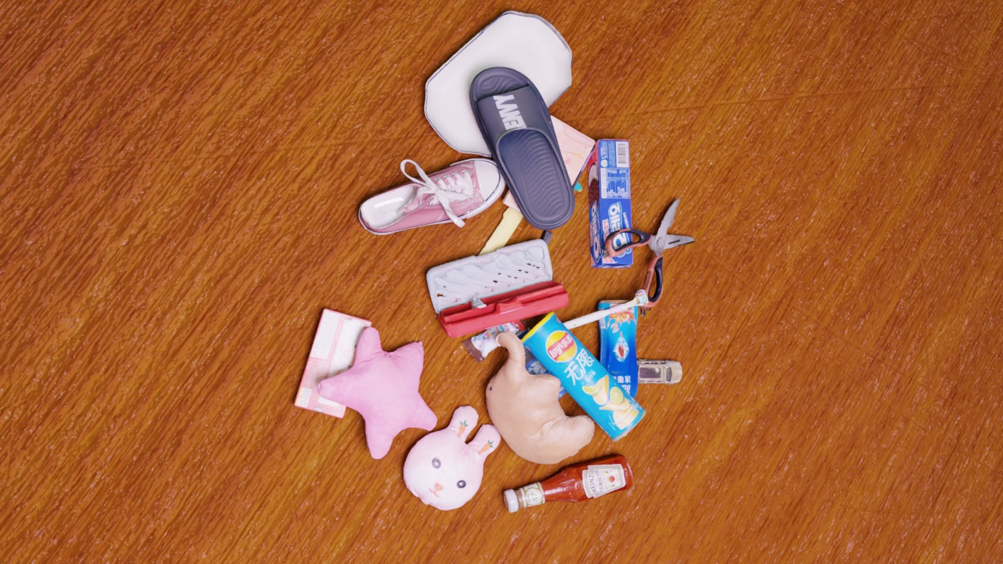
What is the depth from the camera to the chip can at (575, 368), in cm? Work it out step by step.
Opposite edges: (534, 325), (632, 429)
Real size across the line of sight: about 21.9 cm
Size in the image = sqrt((632 - 534)^2 + (429 - 325)^2) = 143 px
Focal length: about 720 px
Distance from the camera = focal length * real size / size in the image = 720 * 21.9 / 143 = 110.3 cm
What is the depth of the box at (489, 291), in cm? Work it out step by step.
Opposite edges: (432, 304), (552, 270)
Real size across the line of sight: about 19.2 cm
Size in the image = sqrt((552 - 432)^2 + (304 - 270)^2) = 125 px
Distance from the camera = focal length * real size / size in the image = 720 * 19.2 / 125 = 110.6 cm
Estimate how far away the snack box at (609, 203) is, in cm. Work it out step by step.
Opposite edges: (608, 139), (611, 267)
Real size across the line of sight: about 21.0 cm
Size in the image = sqrt((611 - 608)^2 + (267 - 139)^2) = 128 px
Distance from the camera = focal length * real size / size in the image = 720 * 21.0 / 128 = 118.1 cm
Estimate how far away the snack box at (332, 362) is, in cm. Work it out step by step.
Opposite edges: (346, 314), (317, 412)
Real size across the line of sight: about 15.4 cm
Size in the image = sqrt((346 - 317)^2 + (412 - 314)^2) = 102 px
Distance from the camera = focal length * real size / size in the image = 720 * 15.4 / 102 = 108.7 cm
